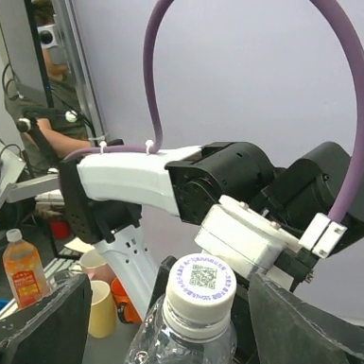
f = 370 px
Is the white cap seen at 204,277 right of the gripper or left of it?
right
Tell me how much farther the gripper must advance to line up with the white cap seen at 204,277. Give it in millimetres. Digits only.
6
